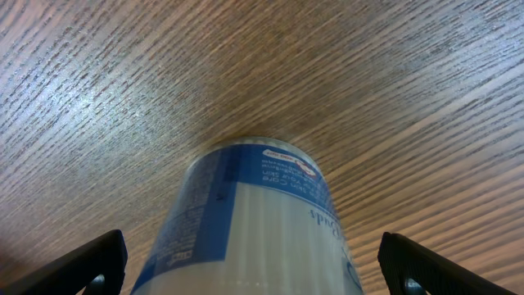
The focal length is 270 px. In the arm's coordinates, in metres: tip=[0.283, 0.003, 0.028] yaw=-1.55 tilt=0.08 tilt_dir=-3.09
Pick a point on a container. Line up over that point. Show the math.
Container: pixel (251, 241)
Spot straight below the gripper: (259, 176)
Error right in the image ≈ -0.002 m
Error up in the image ≈ 0.020 m (as if seen from straight overhead; perspective puts the point's pixel below the landing spot)
Image right, in the arm's axes = (cos(yaw), sin(yaw)) = (cos(-1.55), sin(-1.55)) = (0.021, -1.000)
Image up, in the arm's axes = (-sin(yaw), cos(yaw)) = (1.000, 0.021)
Move = error right × image right + error up × image up = -0.002 × (0.021, -1.000) + 0.020 × (1.000, 0.021) = (0.020, 0.002) m
New position = tip + move = (0.283, 0.003) + (0.020, 0.002) = (0.303, 0.005) m
Length of the move = √(0.020² + 0.002²) = 0.02010 m
Lined up to begin with (within 0.02 m)? 0.02010 ≥ 0.02, so no
